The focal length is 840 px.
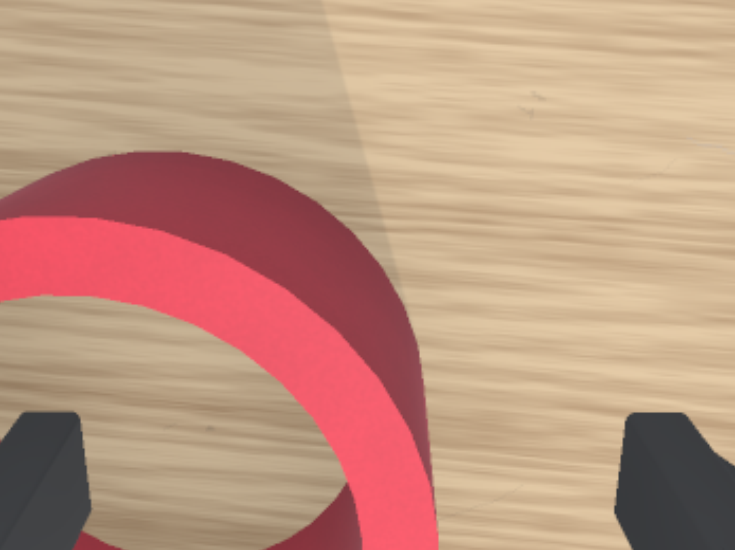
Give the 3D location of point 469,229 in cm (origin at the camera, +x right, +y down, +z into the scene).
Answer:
(1.8, -0.8, 15.0)

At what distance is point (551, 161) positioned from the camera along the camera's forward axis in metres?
0.15

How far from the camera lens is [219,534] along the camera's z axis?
6.75 inches

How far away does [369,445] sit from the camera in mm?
110

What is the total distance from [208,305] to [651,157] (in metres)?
0.08

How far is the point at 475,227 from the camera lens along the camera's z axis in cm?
15.0

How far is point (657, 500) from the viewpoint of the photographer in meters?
0.09

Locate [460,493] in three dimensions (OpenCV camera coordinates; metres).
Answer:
(0.018, 0.043, 0.167)

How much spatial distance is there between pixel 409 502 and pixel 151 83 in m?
0.08

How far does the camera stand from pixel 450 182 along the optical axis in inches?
5.82

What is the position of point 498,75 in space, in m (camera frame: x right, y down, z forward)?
(0.022, -0.034, 0.142)

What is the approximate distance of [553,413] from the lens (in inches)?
6.34

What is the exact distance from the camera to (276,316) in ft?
0.34

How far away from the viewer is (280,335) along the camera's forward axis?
0.11 meters
